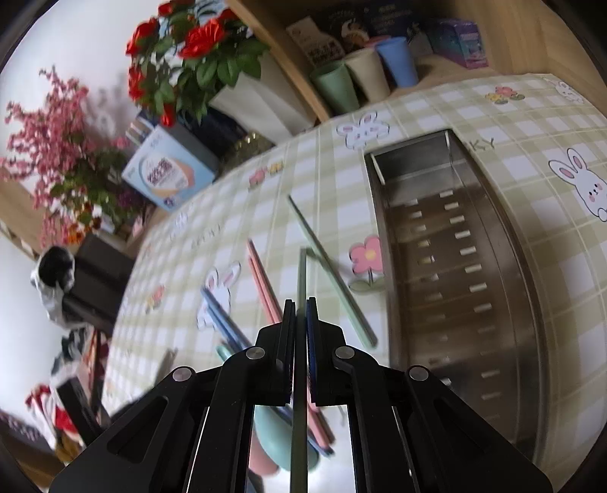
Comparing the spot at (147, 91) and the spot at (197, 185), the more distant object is the spot at (197, 185).
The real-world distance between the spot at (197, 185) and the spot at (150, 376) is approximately 534 mm.
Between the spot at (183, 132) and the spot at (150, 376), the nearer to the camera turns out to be the spot at (150, 376).
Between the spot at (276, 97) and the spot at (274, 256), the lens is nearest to the spot at (274, 256).
